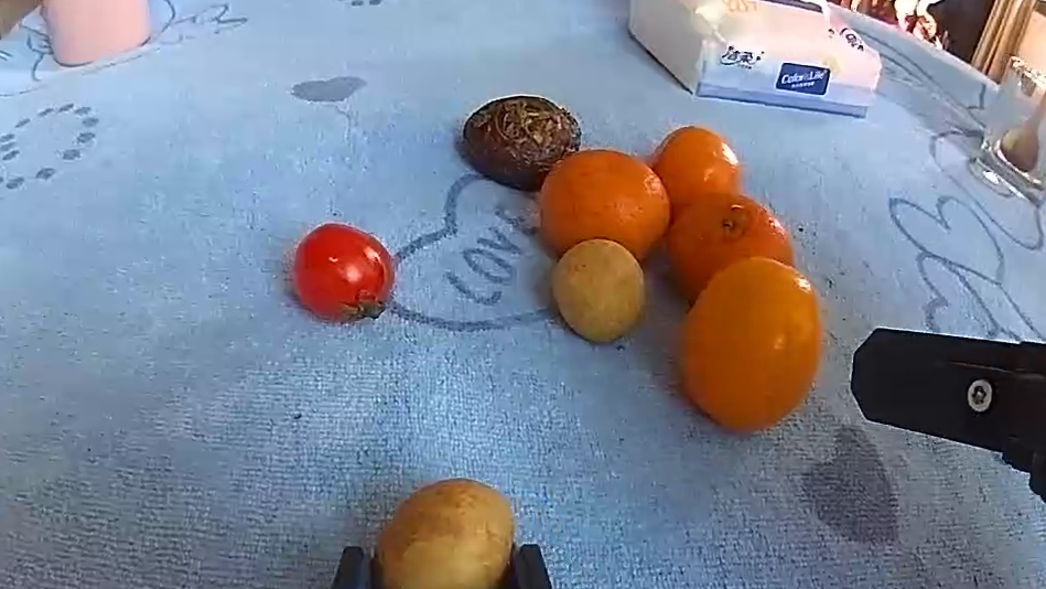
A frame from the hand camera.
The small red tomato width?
I'd put it at 2.7 cm.
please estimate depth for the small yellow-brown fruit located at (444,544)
11.1 cm or so.
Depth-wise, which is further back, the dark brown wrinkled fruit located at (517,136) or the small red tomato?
The dark brown wrinkled fruit lies farther out.
